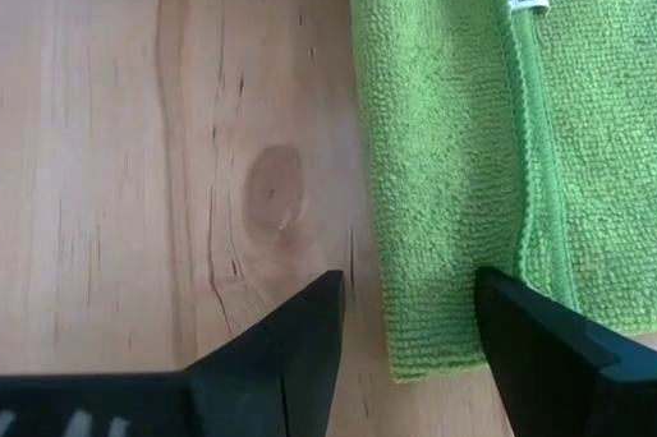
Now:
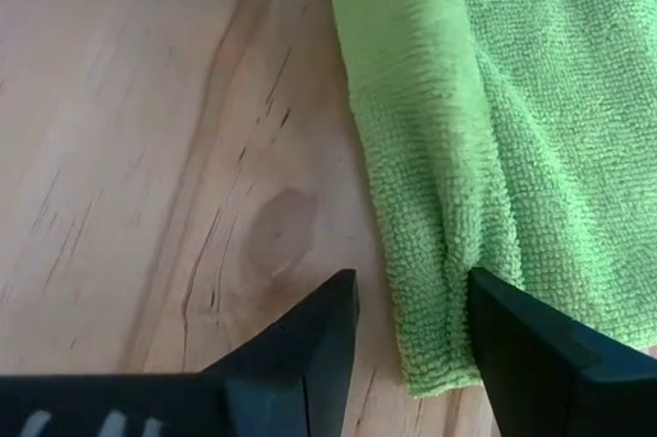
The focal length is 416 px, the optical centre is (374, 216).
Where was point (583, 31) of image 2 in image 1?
out of view
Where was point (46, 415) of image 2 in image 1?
on the gripper
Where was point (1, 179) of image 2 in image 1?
[16, 227]
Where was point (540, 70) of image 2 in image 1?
out of view
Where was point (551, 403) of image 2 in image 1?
on the gripper
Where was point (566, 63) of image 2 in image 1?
out of view
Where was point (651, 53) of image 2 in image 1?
out of view
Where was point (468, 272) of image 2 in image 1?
on the gripper
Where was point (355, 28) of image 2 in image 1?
out of view
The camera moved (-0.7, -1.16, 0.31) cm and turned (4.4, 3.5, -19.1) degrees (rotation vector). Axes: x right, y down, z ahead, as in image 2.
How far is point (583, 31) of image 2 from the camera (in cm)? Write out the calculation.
Same point in image 1: out of view, so can't triangulate
Depth ≈ 13.0 cm
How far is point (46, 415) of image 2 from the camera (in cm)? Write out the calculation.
Same point in image 1: it moves with the camera, so can't triangulate
Depth ≈ 3.6 cm
